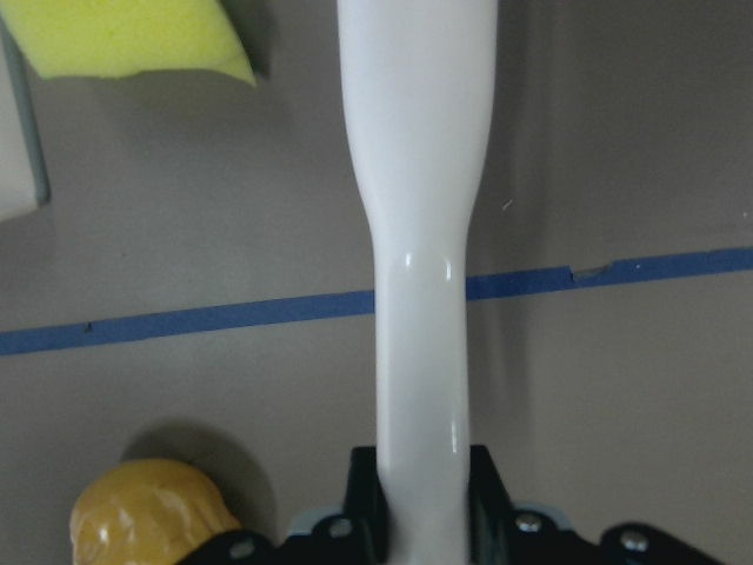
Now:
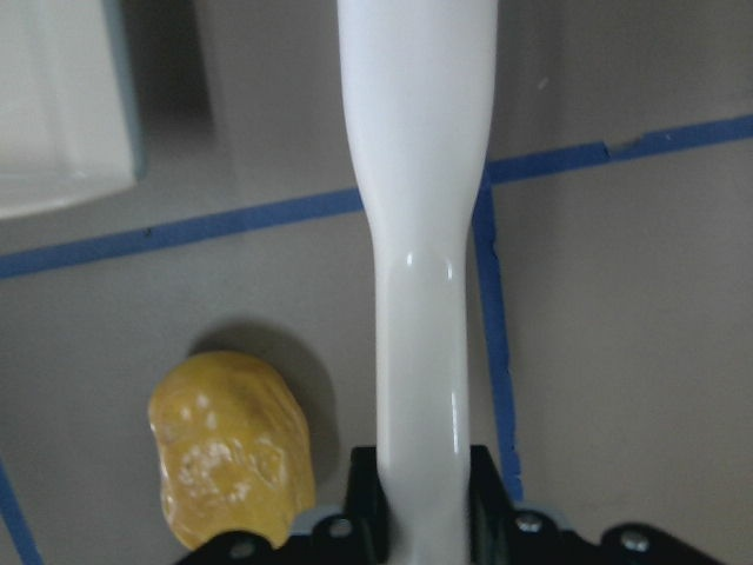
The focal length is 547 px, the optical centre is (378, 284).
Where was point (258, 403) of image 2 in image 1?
[184, 525]
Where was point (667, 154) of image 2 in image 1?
[636, 284]
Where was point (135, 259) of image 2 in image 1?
[73, 354]
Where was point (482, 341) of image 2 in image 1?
hidden
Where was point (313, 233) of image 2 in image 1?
[262, 340]
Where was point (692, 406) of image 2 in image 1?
hidden
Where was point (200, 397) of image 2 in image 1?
[121, 517]
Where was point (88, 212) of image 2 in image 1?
[27, 304]
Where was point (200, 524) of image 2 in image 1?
out of view
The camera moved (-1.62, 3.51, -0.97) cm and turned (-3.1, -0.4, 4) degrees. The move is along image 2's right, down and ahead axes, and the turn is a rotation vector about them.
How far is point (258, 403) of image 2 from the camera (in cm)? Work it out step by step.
Match in image 1: (184, 525)
Lens distortion: small
Corrected for the turn = (184, 525) rotated by (3.1, 0.4, -4) degrees = (208, 502)
Disparity in y = 502 - 403 = 99 px
Pixels from centre = 502 - 284 = 218 px
Depth = (focal length * move down - pixels from centre * move ahead) / disparity = (547 * 3.51 - 218 * (-0.97)) / 99 = (1919.97 - (-211.46)) / 99 = 2131.43 / 99 = 21.5 cm
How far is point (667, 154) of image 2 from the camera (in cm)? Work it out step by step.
Match in image 1: (636, 284)
Lens distortion: small
Corrected for the turn = (636, 284) rotated by (3.1, 0.4, -4) degrees = (640, 236)
Disparity in y = 236 - 154 = 82 px
Pixels from centre = 236 - 284 = -48 px
Depth = (focal length * move down - pixels from centre * move ahead) / disparity = (547 * 3.51 - (-48) * (-0.97)) / 82 = (1919.97 - 46.56) / 82 = 1873.41 / 82 = 22.8 cm
